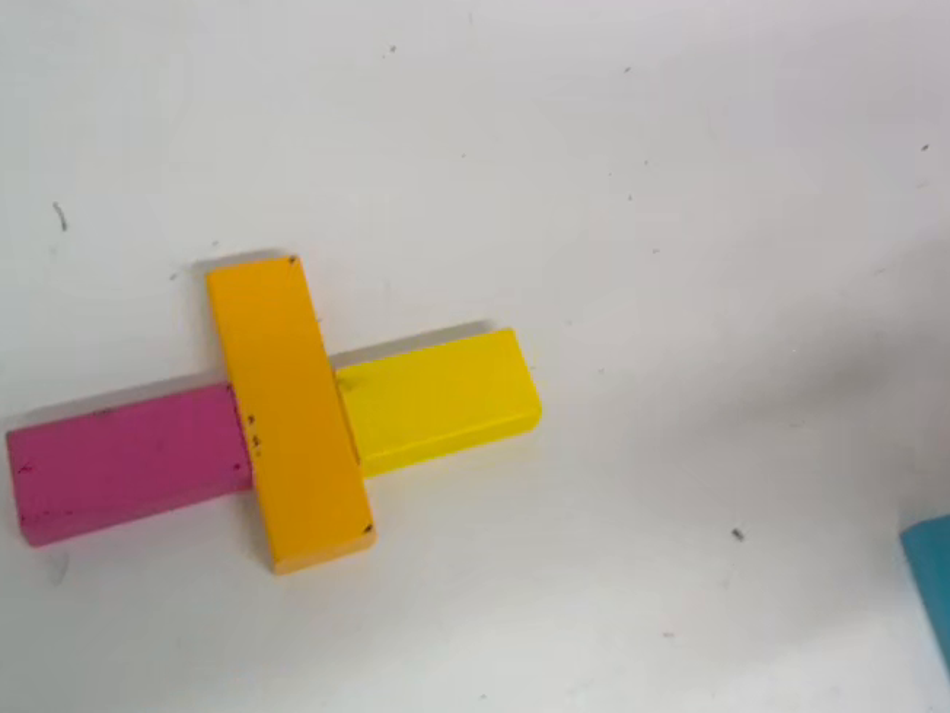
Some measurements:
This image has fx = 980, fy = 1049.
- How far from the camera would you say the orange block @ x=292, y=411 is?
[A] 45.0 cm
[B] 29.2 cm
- [B] 29.2 cm
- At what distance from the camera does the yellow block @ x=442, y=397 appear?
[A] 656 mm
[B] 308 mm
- [B] 308 mm
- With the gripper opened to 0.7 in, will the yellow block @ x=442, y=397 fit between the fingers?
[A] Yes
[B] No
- [B] No
